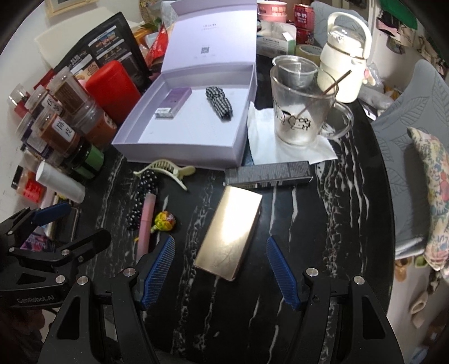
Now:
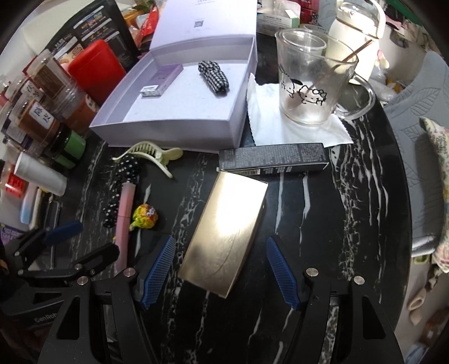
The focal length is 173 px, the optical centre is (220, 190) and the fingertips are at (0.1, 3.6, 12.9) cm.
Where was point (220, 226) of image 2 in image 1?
[226, 227]
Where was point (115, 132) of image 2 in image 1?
[134, 149]
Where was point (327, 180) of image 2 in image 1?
[313, 191]
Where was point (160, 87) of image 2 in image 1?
[173, 110]
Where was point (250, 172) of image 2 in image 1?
[249, 186]
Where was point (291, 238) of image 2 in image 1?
[283, 238]
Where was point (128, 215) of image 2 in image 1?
[150, 220]
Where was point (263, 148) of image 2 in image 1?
[259, 167]
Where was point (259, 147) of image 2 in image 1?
[256, 166]
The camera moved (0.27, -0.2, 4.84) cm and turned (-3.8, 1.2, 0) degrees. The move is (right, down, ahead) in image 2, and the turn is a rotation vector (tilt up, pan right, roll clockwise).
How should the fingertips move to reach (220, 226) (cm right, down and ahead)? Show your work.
Match in image 1: (226, 227)
Lens distortion: small
With the camera's turn undone = (226, 227) rotated by (3.8, -1.2, 0) degrees = (222, 215)
Parallax in y = 215 - 226 = -11 px
Pixels from centre = 215 - 190 = 25 px
Depth = (focal length · move down - pixels from centre · move ahead) / parallax = (173 · (-0.2) - 25 · 4.84) / (-11) = (-34.6 - 121) / (-11) = -155.6 / (-11) = 14.1 cm
Right of the camera = (x - centre x) · depth / focal length = (220 - 220) · 14.1 / 173 = 0.0 cm
Down from the camera = (y - centre y) · depth / focal length = (226 - 190) · 14.1 / 173 = 2.9 cm
From the fingertips = (right, down, depth) - fingertips = (0.0, 2.9, 14.1) - (0.1, 3.6, 12.9) = (-0.1, -0.7, 1.2) cm
Would the fingertips close on that exact spot? maybe
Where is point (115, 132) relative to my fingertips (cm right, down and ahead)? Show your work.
Match in image 1: (134, 149)
Lens distortion: too large to triangulate
Depth ≈ 19.6 cm
Right of the camera ≈ -14.6 cm
Down from the camera ≈ -8.1 cm
From the fingertips = (right, down, depth) - fingertips = (-14.6, -8.1, 19.6) - (0.1, 3.6, 12.9) = (-14.7, -11.7, 6.7) cm
Would the fingertips close on that exact spot? no
